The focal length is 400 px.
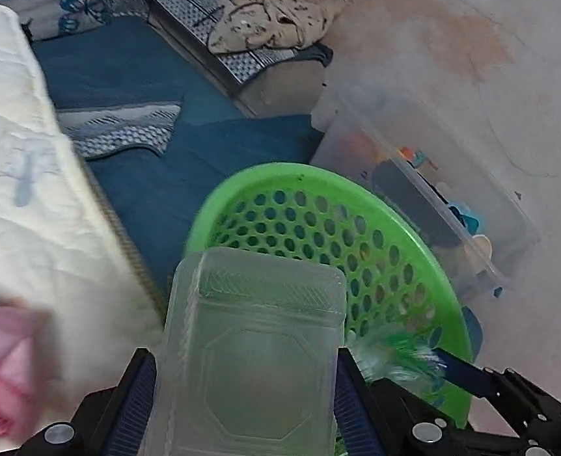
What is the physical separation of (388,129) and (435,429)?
88.3 cm

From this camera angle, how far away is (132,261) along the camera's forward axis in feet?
0.768

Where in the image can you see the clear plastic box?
[247, 386]

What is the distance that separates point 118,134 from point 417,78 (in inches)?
26.28

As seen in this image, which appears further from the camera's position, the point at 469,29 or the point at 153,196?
the point at 469,29

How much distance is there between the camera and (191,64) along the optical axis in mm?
1016

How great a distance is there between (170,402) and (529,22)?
90.2 centimetres

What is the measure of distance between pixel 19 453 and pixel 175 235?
0.585 meters

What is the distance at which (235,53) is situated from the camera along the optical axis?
2.846 ft

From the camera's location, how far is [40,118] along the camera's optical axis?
0.856ft

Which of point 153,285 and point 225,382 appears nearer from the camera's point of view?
point 225,382

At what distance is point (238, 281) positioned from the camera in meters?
0.147

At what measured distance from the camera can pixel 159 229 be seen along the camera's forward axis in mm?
624

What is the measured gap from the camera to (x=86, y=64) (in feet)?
2.749

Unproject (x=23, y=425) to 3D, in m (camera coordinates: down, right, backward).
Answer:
(0.072, -0.093, -0.111)

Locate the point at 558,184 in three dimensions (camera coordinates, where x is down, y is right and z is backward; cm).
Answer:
(-10.2, 58.9, -69.6)

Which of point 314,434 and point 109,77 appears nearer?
point 314,434

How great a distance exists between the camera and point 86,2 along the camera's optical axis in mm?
877
